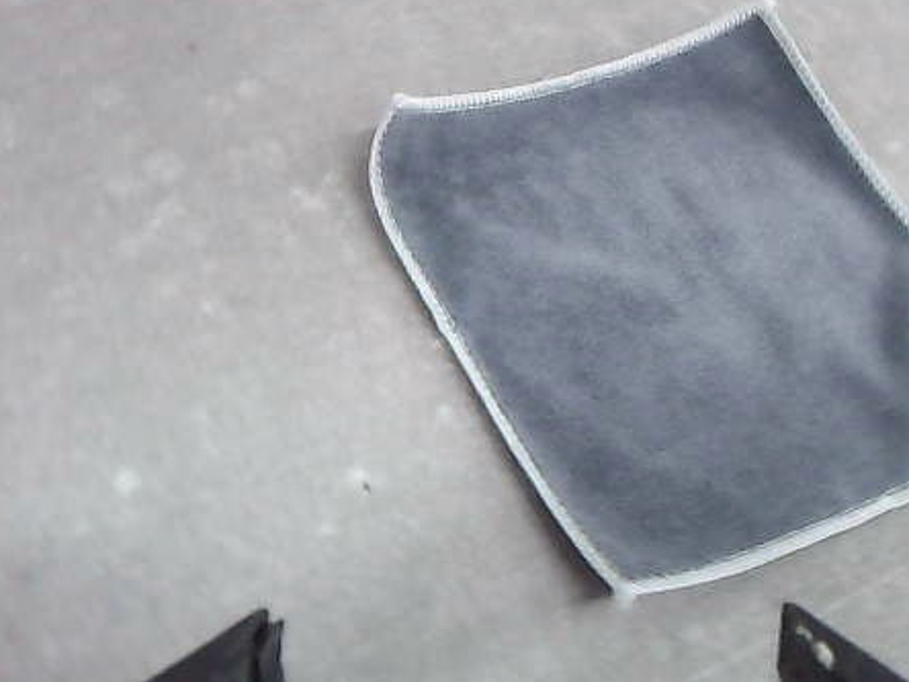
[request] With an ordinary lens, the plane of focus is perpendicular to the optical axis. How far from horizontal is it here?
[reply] 36 degrees
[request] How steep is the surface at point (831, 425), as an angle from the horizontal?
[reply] 1 degree
